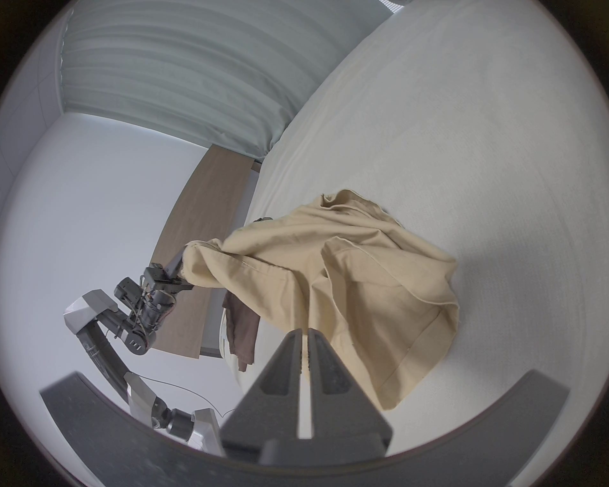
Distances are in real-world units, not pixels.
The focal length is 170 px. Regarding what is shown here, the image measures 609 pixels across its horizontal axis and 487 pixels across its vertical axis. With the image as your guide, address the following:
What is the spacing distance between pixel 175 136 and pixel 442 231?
1.74 metres

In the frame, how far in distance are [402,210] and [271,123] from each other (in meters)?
1.25

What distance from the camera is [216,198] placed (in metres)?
1.05

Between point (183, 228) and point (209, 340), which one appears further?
point (183, 228)

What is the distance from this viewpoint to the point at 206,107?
0.87 meters

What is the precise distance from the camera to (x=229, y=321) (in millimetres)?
506

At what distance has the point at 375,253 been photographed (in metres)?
0.12

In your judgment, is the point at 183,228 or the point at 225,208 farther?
the point at 225,208

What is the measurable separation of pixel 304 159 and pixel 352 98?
22.3 cm

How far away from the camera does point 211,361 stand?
2.357 ft

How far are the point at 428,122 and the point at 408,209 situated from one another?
124 mm

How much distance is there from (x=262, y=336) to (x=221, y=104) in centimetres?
139.3

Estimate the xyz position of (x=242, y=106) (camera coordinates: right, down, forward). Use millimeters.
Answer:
(-432, -948, 905)

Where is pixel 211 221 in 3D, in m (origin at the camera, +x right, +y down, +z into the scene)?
(-0.602, -0.142, 0.987)

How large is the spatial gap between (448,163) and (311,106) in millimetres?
842

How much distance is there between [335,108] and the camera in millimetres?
413

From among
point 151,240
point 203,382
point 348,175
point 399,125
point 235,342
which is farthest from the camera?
point 151,240

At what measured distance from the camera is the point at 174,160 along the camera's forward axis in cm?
99.4

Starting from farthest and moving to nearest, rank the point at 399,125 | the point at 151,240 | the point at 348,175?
the point at 151,240 → the point at 348,175 → the point at 399,125

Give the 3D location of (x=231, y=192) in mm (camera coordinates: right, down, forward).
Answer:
(-531, -375, 1125)

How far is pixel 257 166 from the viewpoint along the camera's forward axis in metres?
1.33

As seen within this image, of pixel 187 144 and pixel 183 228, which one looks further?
pixel 187 144

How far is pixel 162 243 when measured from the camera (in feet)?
2.59
